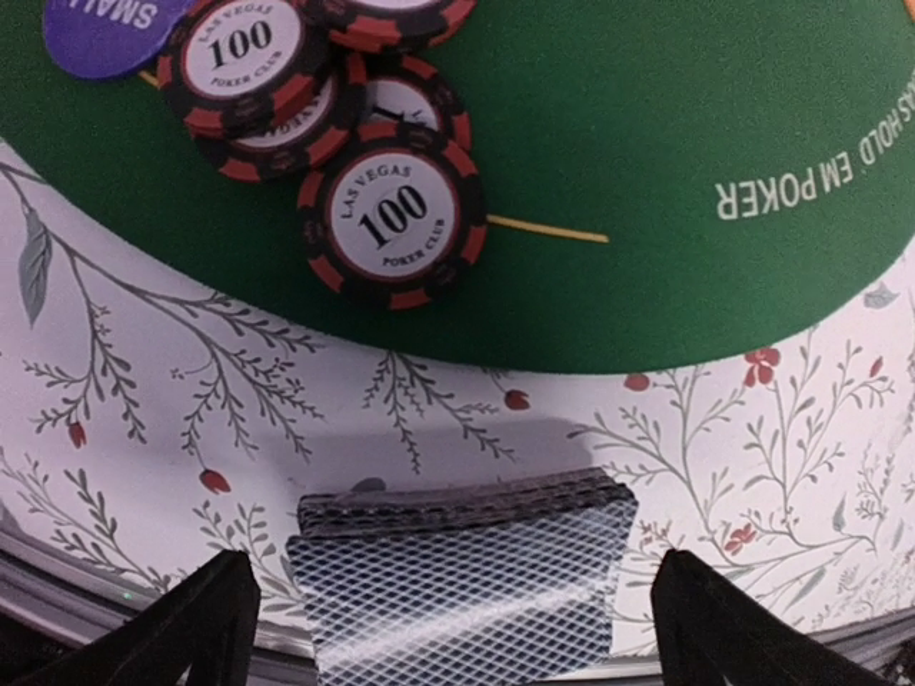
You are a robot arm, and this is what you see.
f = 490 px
### Scanning the image column by column from left to right, which do you reach first, the purple button at pixel (102, 29) or the striped discs at pixel (393, 215)?
(A) the purple button (B) the striped discs
A

### To move the striped discs at pixel (393, 215) onto the spot of the purple button at pixel (102, 29) by the shortest path, which way does it go in the image, left or right?
(A) right (B) left
B

